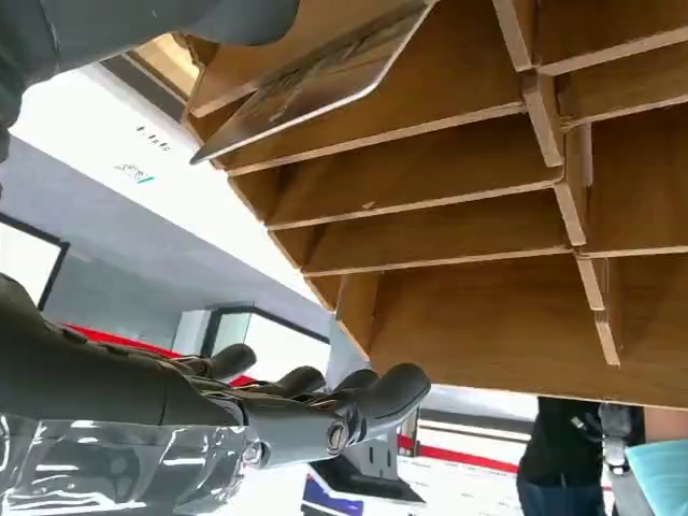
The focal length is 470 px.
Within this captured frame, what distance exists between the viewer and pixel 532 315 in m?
0.179

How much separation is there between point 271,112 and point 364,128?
0.036 meters

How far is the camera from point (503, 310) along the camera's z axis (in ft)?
0.609

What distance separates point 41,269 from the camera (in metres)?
2.736

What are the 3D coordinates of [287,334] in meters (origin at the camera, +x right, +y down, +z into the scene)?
(-0.461, 0.622, 3.736)

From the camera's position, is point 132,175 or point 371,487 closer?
point 132,175

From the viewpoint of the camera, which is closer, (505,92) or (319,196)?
(505,92)

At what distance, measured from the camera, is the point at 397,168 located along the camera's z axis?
0.147m

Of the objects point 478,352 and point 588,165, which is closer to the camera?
point 588,165

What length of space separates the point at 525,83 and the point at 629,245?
51 millimetres

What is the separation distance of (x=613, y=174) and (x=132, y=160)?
259mm

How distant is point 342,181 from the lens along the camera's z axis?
15.9 centimetres

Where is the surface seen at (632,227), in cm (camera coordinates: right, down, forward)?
(7.4, -0.8, 12.4)

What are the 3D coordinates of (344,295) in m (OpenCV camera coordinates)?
(0.000, 0.016, 0.198)

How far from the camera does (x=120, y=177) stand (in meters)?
0.311

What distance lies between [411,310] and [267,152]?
97 mm

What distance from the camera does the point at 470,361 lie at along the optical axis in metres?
0.183

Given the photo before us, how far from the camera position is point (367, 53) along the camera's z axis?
96 mm

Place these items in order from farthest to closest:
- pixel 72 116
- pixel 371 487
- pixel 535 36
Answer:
1. pixel 371 487
2. pixel 72 116
3. pixel 535 36

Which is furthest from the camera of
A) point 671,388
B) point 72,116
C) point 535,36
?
point 72,116

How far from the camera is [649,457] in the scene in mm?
782

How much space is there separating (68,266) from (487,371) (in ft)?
10.975

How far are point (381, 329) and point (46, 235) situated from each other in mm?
3185
